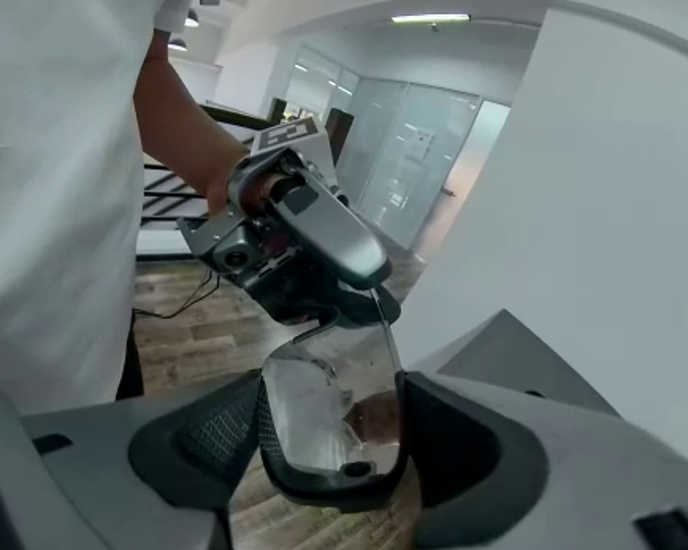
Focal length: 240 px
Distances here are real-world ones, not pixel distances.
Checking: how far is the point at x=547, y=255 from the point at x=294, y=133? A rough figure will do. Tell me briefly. Estimated: 103 centimeters.
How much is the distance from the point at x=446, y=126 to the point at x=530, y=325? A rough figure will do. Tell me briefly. About 292 centimeters apart.
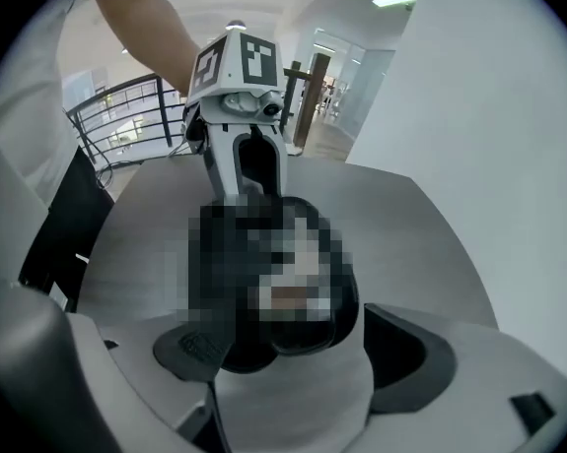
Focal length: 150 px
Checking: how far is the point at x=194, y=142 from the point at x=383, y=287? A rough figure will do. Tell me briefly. Estimated: 31 centimeters.
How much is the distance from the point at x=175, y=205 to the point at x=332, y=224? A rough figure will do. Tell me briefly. About 23 centimeters apart.
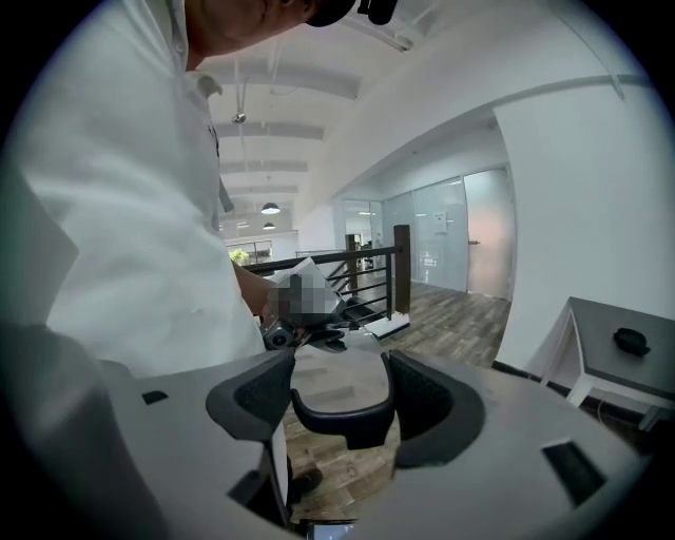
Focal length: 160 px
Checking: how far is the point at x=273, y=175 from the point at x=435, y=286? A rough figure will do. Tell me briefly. Estimated: 522 centimeters.
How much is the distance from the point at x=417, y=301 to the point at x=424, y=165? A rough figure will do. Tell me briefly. About 293 centimeters apart.
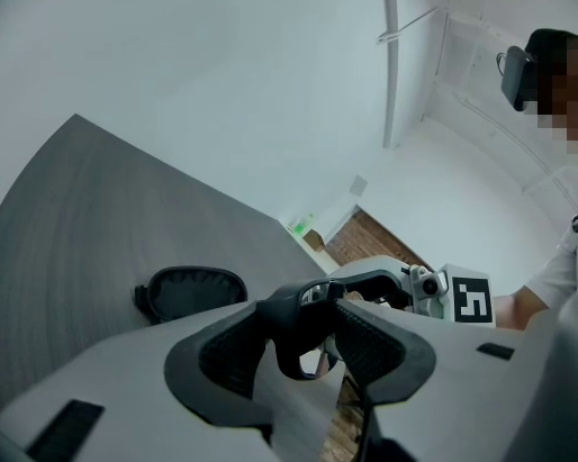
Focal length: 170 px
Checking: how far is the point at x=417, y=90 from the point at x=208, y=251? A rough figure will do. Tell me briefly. Estimated: 200 centimeters.
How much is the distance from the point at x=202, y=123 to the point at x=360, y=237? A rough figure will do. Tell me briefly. About 176 centimeters apart.
